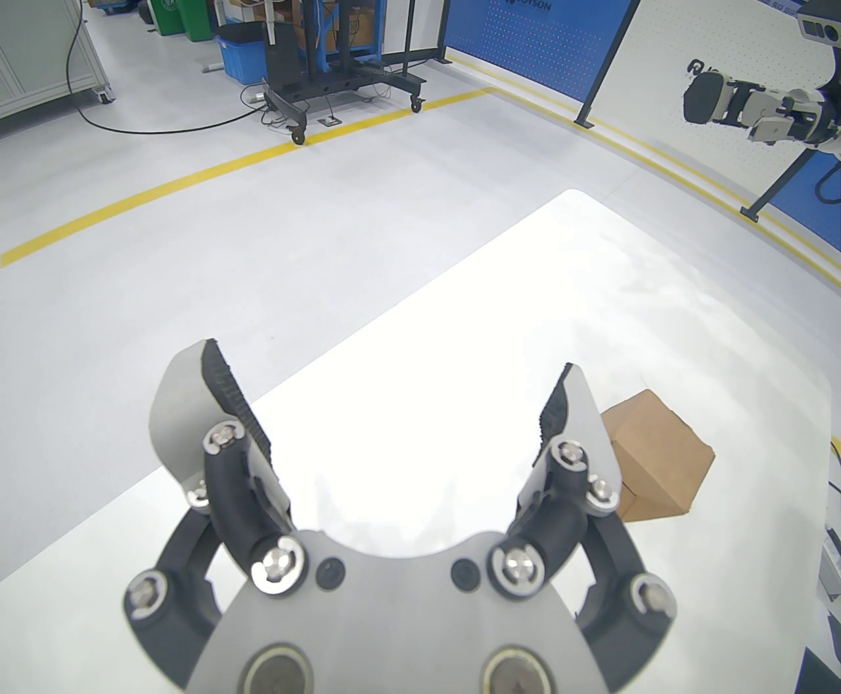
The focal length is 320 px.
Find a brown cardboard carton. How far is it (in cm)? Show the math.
Location: (664, 463)
Edges: (650, 390), (671, 515)
Apparent span = √((671 − 650)² + (515 − 390)²) = 127 px
True span ≈ 10.9 cm
Depth = focal length × true span ÷ apparent span = 320 × 10.9 ÷ 127 = 27.5 cm
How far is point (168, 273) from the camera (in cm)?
114.1
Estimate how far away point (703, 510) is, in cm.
32.3
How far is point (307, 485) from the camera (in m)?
0.273
